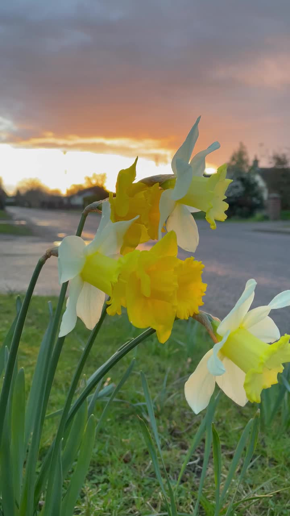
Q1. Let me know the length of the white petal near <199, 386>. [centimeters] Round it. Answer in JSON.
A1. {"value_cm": 3}

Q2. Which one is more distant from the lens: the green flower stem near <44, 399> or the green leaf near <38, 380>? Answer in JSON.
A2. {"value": "green leaf"}

